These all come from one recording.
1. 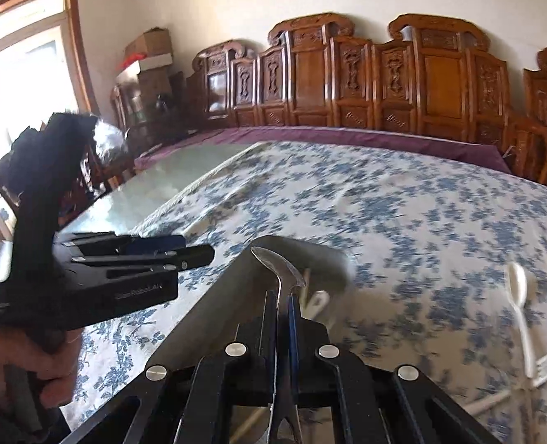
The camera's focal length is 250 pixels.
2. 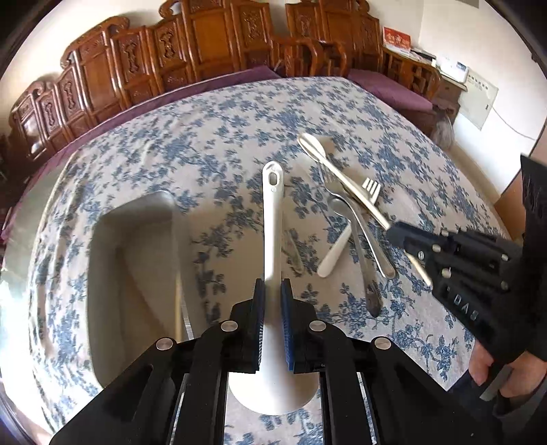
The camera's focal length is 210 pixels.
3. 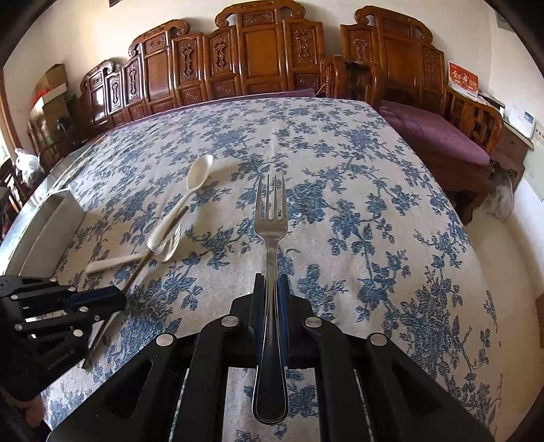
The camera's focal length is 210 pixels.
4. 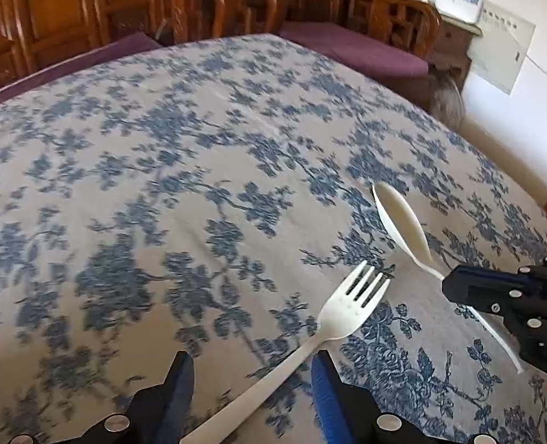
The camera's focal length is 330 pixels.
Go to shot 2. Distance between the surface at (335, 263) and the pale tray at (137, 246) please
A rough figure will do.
~246 mm
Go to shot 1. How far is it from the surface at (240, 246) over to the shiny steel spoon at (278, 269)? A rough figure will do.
~240 mm
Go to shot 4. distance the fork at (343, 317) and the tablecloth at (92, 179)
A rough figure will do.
~225 mm
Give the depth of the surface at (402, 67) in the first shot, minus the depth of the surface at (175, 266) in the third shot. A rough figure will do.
775 mm
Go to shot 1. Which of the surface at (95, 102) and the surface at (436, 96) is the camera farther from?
the surface at (95, 102)
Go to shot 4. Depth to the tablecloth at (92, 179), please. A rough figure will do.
~252 mm
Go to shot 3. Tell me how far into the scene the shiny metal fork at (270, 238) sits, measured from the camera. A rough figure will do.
~152 mm
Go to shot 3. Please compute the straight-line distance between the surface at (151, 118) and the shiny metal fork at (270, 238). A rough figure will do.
~1376 mm
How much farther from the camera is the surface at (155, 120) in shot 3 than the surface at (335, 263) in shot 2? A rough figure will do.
323 mm
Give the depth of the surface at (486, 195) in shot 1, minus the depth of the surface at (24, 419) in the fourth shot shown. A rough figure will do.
253 mm
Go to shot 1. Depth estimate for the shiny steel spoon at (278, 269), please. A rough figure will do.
~138 mm
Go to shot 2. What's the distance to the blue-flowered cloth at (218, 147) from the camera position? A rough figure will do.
~333 mm
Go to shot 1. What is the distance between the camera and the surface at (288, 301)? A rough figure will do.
~119 mm
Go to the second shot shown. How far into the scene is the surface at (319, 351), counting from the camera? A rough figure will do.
~68 mm
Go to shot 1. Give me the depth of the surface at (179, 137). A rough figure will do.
~1710 mm
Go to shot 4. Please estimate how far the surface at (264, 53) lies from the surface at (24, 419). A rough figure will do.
~567 mm
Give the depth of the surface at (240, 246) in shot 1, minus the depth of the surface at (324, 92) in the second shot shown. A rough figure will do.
-102 mm
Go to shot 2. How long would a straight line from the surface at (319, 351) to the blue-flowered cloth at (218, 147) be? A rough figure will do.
~345 mm
